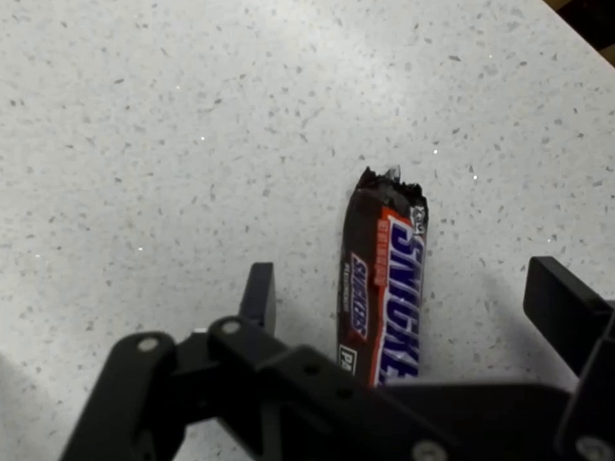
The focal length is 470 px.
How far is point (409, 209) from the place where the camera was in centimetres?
17.2

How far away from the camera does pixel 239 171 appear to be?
0.624ft

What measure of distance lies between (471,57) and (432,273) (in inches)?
3.47

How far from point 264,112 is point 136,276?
0.278 ft

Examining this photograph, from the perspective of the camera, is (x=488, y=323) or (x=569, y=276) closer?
(x=569, y=276)

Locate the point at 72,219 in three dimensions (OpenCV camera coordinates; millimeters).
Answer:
(-95, -5, 191)

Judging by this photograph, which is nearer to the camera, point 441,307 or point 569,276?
point 569,276

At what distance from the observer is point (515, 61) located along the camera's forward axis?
0.614ft

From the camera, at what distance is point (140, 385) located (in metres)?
0.095

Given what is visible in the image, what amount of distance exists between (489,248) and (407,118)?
0.063 meters

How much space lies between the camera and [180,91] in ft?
0.615

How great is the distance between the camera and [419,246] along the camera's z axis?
0.173 meters

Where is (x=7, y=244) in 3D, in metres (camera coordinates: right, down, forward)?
(-0.121, 0.006, 0.192)

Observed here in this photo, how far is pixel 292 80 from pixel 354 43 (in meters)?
0.029

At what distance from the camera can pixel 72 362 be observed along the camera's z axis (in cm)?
19.6

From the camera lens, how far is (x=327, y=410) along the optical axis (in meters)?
0.082

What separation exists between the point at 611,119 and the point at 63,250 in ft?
0.749

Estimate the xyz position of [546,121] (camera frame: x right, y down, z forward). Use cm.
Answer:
(9.7, -4.4, 18.9)

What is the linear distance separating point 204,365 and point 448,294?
0.385 ft

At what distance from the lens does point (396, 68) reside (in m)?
0.187
